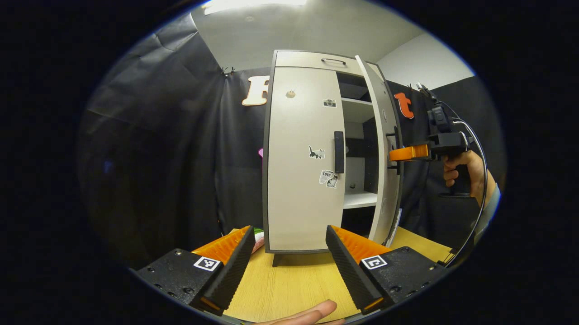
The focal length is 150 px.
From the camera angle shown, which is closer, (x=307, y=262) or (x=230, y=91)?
(x=307, y=262)

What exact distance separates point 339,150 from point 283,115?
0.21m

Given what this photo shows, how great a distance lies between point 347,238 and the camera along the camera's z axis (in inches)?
4.33

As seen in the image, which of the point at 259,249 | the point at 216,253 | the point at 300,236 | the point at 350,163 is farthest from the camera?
the point at 350,163

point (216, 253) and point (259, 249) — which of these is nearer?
point (216, 253)

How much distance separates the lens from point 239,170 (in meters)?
0.87

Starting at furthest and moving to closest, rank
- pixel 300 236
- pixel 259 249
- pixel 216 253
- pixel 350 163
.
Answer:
pixel 350 163
pixel 259 249
pixel 300 236
pixel 216 253

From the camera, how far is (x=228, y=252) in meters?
0.09

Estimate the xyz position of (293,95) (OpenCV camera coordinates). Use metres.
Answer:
(0.014, -0.272, 0.440)

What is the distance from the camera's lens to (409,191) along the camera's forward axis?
2.562 ft

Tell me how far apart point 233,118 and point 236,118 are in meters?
0.03

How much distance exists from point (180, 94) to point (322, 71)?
2.016 ft

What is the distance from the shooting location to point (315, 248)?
452 mm

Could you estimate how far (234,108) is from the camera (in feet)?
2.83

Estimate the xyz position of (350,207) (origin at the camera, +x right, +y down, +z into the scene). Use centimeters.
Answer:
(22.0, 17.2, 46.8)

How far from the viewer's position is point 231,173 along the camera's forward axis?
86.8cm

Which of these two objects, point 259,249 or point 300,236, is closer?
point 300,236

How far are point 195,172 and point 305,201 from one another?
0.58 meters

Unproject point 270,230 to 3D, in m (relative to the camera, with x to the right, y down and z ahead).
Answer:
(-0.064, 0.252, 0.441)

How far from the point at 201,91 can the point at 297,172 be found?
72.0cm

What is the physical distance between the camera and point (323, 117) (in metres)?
0.44

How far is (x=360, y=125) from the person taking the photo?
2.418ft

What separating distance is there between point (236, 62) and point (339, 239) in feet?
4.58
